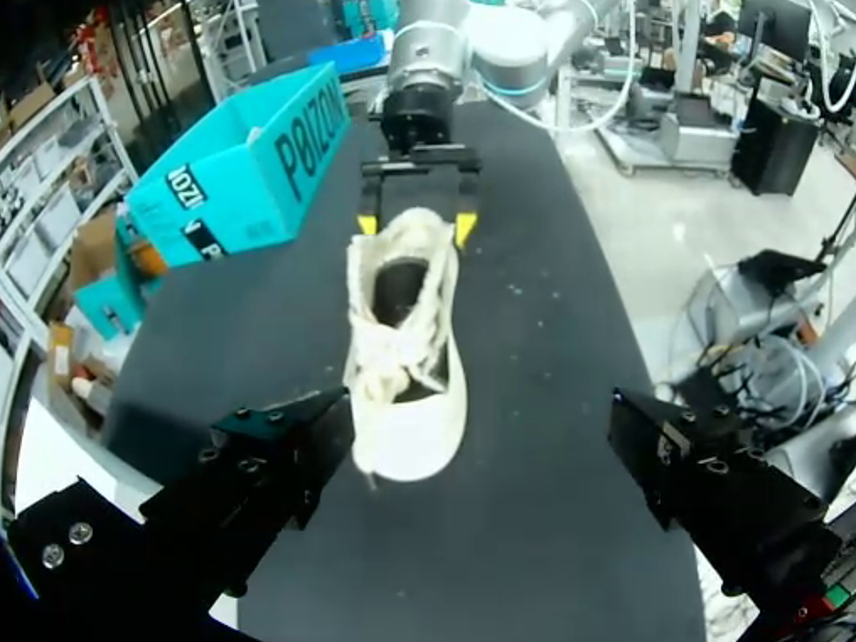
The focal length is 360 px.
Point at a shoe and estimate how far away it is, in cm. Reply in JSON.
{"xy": [405, 346], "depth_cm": 23.3}
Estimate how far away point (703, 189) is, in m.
1.681
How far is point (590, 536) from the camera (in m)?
0.195
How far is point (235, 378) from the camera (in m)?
0.303
